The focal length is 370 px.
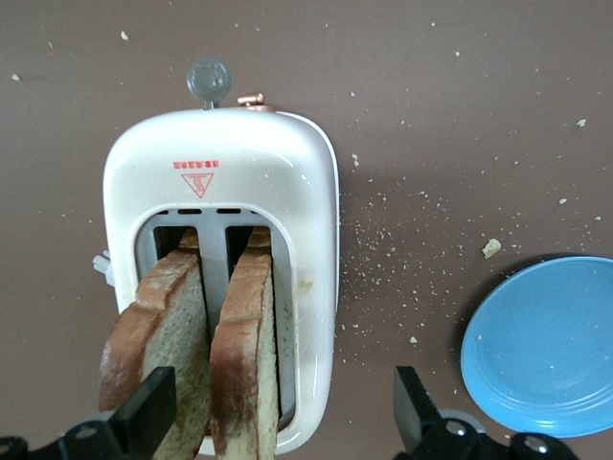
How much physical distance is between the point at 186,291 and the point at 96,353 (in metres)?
0.307

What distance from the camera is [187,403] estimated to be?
195 millimetres

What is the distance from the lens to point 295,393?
22.4 cm

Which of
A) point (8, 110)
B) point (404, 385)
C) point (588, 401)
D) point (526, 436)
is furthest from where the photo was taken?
point (588, 401)

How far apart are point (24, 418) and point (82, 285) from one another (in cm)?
21.1

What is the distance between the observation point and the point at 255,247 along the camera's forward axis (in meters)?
0.213

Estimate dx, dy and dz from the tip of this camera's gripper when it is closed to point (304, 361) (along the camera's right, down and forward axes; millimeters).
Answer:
(7, 13, 54)

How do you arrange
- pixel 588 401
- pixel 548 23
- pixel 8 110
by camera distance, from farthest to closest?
1. pixel 588 401
2. pixel 8 110
3. pixel 548 23

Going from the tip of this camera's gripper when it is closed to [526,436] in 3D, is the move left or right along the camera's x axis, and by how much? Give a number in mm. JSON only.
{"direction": "right", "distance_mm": 69}

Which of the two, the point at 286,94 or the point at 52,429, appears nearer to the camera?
the point at 286,94

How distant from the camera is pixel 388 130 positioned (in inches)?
13.15

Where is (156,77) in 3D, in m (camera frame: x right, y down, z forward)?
(-0.139, -0.142, 0.334)

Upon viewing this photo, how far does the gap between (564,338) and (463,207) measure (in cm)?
17.3

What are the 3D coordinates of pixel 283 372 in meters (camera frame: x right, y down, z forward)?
(-0.016, 0.084, 0.225)

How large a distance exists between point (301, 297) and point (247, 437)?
0.077 meters

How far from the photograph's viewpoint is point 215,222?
8.02 inches

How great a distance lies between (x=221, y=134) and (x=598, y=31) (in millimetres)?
323

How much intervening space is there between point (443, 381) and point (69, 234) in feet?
1.397

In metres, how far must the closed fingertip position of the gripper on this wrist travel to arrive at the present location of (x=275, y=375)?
0.062

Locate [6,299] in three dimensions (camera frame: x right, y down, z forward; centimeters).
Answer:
(-33.8, 7.3, 41.0)

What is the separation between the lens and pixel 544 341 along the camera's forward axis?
1.219ft

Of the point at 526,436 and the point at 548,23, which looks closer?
the point at 526,436

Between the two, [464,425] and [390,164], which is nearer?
[464,425]

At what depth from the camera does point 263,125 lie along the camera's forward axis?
0.189m

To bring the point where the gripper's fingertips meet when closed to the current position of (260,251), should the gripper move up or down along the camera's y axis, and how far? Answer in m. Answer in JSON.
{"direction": "up", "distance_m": 0.052}

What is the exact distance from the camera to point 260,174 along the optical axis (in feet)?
0.624

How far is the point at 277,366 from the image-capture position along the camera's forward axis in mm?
228
